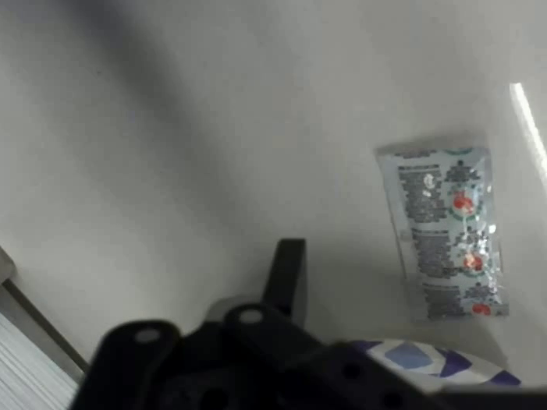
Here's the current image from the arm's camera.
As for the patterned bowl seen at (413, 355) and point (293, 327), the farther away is the patterned bowl seen at (413, 355).
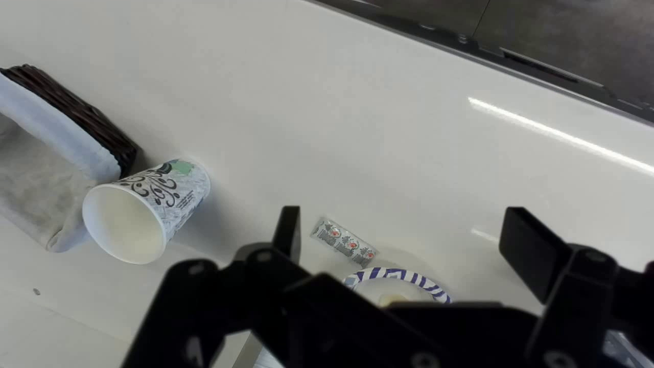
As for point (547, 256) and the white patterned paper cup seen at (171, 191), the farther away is the white patterned paper cup seen at (171, 191).
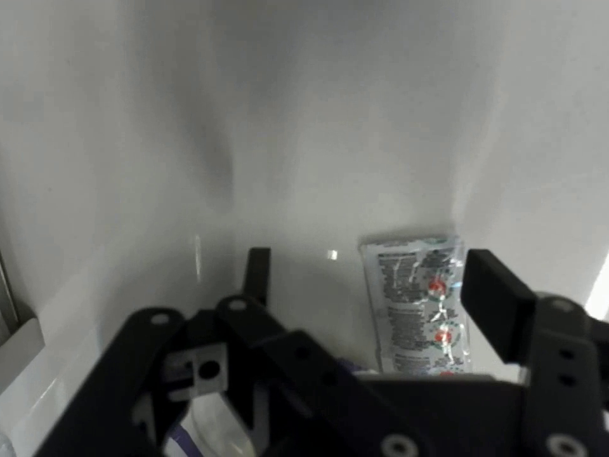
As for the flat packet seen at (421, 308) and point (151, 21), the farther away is the flat packet seen at (421, 308).
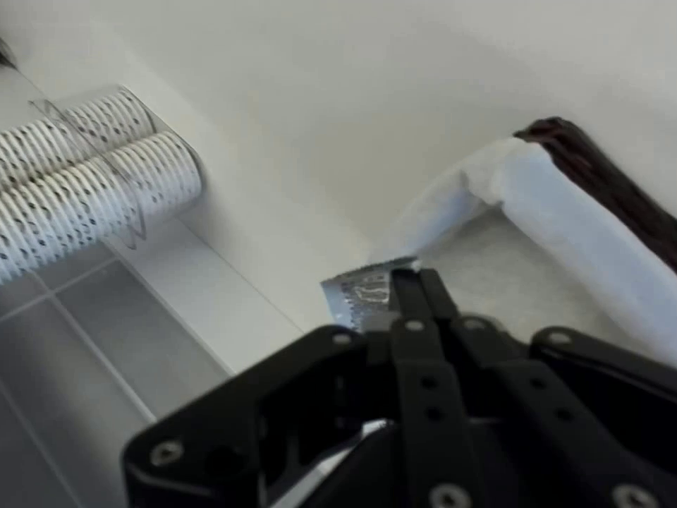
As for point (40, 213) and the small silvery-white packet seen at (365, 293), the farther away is point (40, 213).
